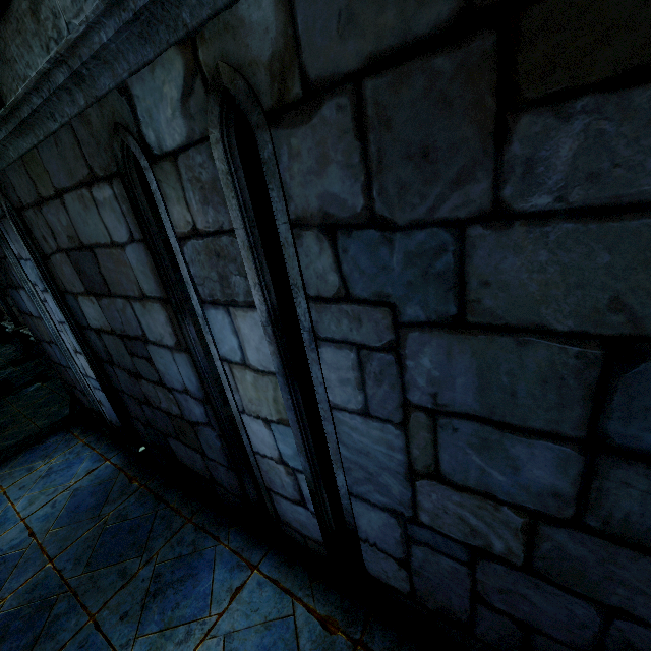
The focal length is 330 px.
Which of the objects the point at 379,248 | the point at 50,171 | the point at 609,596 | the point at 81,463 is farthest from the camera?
the point at 81,463

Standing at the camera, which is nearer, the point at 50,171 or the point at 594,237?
the point at 594,237

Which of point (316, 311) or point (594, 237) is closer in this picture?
point (594, 237)

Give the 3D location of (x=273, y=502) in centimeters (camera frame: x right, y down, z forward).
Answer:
(-49, 167, 307)

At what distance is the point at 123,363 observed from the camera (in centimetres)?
372

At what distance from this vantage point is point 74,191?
2605mm

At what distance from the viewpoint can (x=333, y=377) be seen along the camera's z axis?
6.02ft

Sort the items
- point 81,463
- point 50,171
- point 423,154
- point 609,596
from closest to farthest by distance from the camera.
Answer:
point 423,154 → point 609,596 → point 50,171 → point 81,463

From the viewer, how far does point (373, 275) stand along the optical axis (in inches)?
55.7

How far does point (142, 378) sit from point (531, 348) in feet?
12.2

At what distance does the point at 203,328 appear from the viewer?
2357mm

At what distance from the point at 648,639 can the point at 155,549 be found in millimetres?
3973

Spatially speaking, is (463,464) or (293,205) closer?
(293,205)

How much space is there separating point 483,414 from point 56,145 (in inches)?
133

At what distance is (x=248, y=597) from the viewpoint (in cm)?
291

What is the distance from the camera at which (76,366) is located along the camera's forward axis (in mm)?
4887

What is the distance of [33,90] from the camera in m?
2.08

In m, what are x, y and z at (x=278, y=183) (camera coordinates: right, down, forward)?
(-0.21, -0.64, 1.46)

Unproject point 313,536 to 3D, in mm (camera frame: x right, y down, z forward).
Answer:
(-103, 1866, 2877)

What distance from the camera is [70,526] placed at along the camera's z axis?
396cm

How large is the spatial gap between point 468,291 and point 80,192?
2936mm

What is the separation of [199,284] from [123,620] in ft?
10.4

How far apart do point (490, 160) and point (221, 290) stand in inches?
63.4
